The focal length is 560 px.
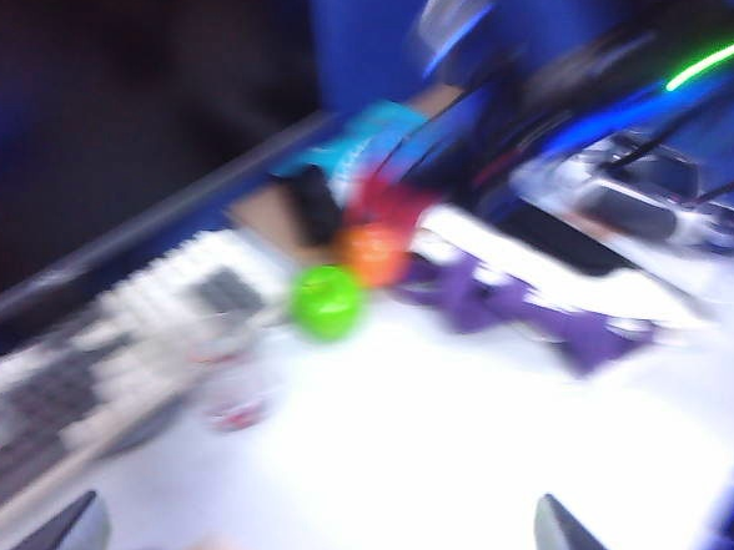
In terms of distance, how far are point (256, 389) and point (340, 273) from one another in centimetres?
14.2

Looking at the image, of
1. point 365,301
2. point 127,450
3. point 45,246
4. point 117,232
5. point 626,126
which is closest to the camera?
point 626,126

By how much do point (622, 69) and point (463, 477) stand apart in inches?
13.77

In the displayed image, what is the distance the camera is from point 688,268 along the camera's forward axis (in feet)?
1.99

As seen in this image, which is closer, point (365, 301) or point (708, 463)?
point (708, 463)

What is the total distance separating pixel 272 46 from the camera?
1.632 feet

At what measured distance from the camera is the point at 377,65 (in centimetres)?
81.3

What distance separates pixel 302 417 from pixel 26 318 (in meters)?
0.28

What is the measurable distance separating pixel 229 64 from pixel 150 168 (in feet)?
0.35

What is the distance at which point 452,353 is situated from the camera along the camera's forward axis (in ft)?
1.93

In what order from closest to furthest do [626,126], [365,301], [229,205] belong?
[626,126], [365,301], [229,205]

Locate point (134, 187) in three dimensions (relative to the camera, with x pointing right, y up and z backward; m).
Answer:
(-0.189, 0.071, -0.464)

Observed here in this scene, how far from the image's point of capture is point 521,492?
48.5 centimetres

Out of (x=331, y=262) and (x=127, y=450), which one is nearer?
(x=127, y=450)

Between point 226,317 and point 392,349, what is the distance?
0.574 ft

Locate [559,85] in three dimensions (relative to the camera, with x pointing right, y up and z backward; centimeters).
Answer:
(10.8, 10.7, -31.8)

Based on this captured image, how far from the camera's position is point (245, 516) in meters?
0.48

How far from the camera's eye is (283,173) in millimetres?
726

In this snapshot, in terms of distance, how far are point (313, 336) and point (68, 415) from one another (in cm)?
23.1

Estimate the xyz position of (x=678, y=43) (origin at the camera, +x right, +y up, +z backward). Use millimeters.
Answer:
(161, 120, -292)

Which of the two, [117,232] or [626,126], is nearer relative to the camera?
[626,126]

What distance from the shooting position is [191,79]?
0.45 meters

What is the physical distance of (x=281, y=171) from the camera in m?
0.73
